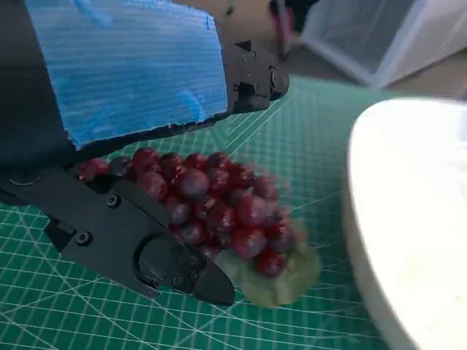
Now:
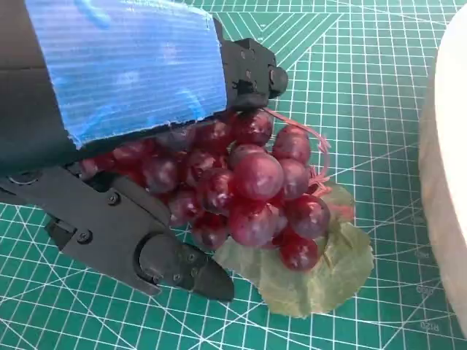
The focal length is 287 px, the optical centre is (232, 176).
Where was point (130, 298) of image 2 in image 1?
[136, 302]
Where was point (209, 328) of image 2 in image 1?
[201, 321]
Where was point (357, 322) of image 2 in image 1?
[306, 312]
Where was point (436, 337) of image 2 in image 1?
[354, 319]
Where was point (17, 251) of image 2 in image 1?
[28, 266]
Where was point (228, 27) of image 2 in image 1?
hidden
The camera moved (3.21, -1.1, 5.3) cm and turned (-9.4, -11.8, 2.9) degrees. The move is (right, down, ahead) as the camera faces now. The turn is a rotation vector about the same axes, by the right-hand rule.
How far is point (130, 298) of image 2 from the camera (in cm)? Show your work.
Same point in image 1: (136, 302)
Lens distortion: small
Corrected for the turn = (136, 302) rotated by (9.4, 11.8, -2.9) degrees = (206, 248)
Shift in x = 206 - 130 = 76 px
Pixels from centre = 206 - 232 = -26 px
Depth = (focal length × move right - pixels from centre × move ahead) / shift = (287 × 3.21 - (-26) × 5.3) / 76 = (921.27 - (-137.8)) / 76 = 1059.07 / 76 = 13.9 cm
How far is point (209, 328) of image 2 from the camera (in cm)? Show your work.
Same point in image 1: (201, 321)
Lens distortion: small
Corrected for the turn = (201, 321) rotated by (9.4, 11.8, -2.9) degrees = (266, 266)
Shift in y = 266 - 328 = -62 px
Pixels from centre = 266 - 176 = 90 px
Depth = (focal length × move down - pixels from centre × move ahead) / shift = (287 × (-1.1) - 90 × 5.3) / (-62) = (-315.7 - 477) / (-62) = -792.7 / (-62) = 12.8 cm
